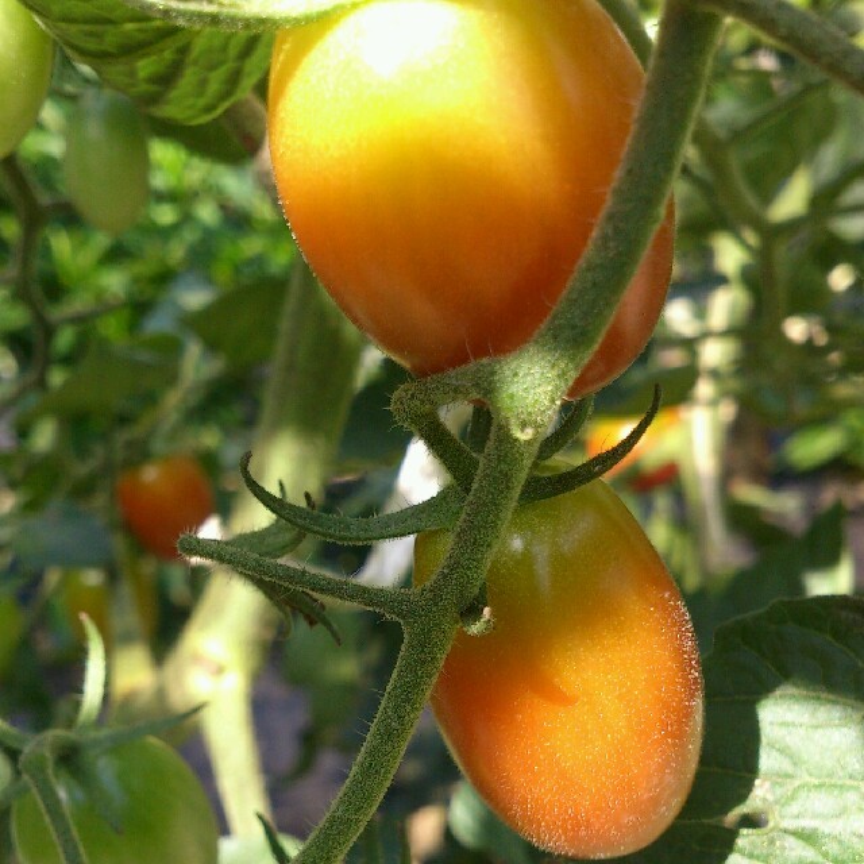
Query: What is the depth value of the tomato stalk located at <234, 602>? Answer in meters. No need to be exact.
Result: 0.35
